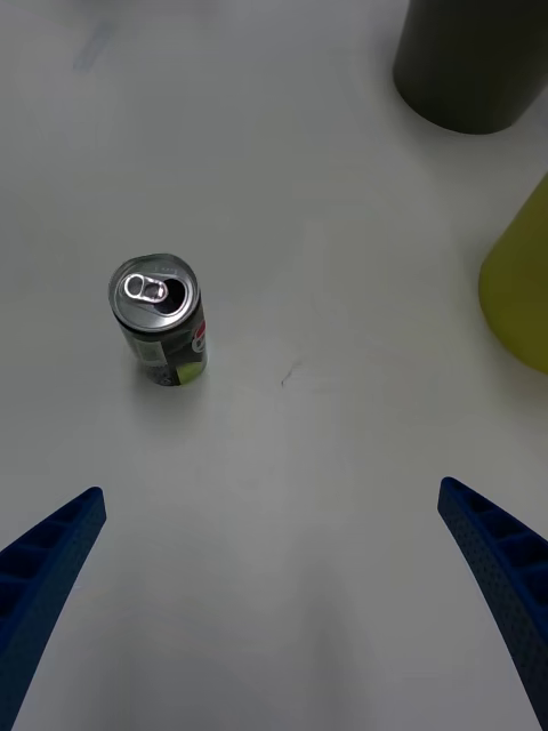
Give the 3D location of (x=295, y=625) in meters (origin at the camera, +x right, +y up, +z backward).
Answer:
(0.017, -0.170, -0.295)

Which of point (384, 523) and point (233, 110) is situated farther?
point (233, 110)

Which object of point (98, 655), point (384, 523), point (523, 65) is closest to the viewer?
point (98, 655)

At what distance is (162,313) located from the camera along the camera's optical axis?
0.836 feet

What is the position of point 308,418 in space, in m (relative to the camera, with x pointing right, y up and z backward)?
(0.030, -0.038, -0.346)

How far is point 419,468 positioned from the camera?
1.116 feet

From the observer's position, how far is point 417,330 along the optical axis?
1.254 feet

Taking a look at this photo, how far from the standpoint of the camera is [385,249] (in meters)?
0.409

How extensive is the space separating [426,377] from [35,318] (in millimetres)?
312

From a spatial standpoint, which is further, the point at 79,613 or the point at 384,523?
the point at 384,523

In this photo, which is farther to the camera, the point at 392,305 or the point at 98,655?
the point at 392,305

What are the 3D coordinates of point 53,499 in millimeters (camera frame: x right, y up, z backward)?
(-146, -88, -300)

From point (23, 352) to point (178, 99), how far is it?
0.299 metres

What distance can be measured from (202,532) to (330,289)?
221 millimetres

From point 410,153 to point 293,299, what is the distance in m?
0.217

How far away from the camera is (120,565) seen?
0.294 meters

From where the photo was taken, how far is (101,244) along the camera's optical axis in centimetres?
37.6

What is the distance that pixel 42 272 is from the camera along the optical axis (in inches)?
14.06

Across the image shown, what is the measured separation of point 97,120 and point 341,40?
11.63 inches

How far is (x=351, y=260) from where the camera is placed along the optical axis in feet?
1.315

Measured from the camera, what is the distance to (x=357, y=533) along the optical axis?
0.319 metres

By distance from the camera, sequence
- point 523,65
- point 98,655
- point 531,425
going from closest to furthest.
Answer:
point 98,655 < point 531,425 < point 523,65

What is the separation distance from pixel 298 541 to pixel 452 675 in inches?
5.20
